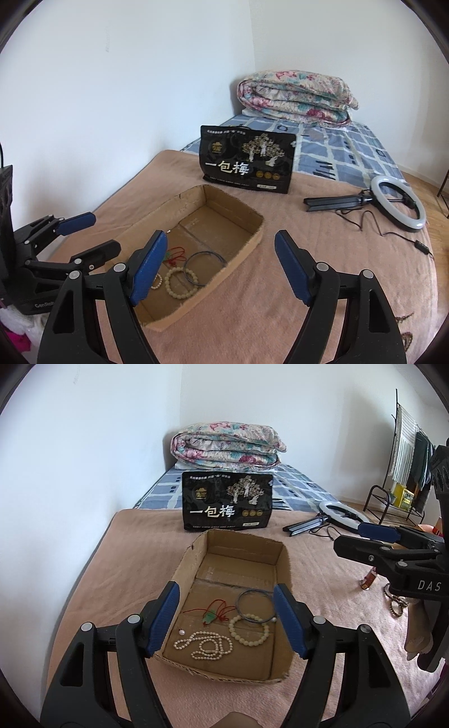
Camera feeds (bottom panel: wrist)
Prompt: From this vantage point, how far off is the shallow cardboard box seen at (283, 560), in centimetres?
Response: about 31.1 centimetres

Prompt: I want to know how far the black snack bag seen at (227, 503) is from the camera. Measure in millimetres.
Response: about 424 millimetres

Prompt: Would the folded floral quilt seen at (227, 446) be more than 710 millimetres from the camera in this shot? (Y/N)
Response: Y

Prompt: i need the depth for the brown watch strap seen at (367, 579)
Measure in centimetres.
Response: about 27.9 centimetres

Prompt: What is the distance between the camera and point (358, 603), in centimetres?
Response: about 27.0 centimetres

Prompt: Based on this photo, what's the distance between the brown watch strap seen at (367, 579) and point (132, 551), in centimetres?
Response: about 54.2 centimetres

